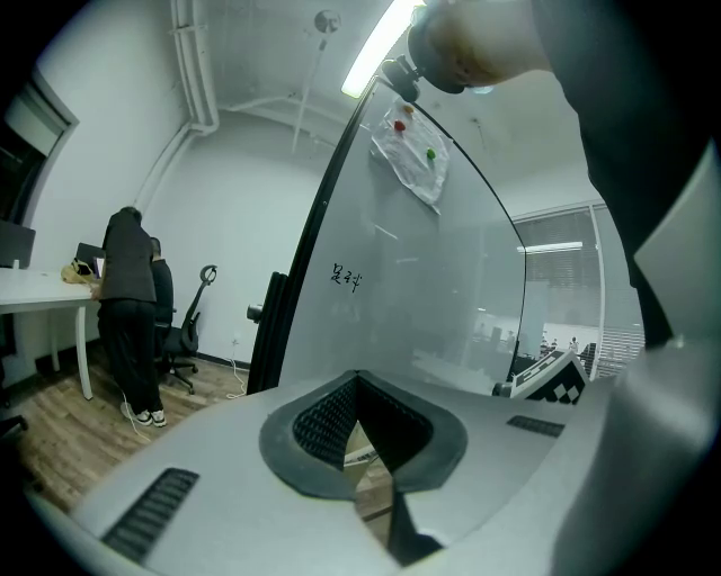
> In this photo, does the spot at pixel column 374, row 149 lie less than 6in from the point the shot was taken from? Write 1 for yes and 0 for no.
0
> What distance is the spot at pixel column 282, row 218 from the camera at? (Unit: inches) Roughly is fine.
Approx. 76in.
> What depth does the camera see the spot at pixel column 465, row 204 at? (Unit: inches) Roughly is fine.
Approx. 16in.
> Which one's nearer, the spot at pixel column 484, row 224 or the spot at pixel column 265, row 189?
The spot at pixel column 484, row 224.
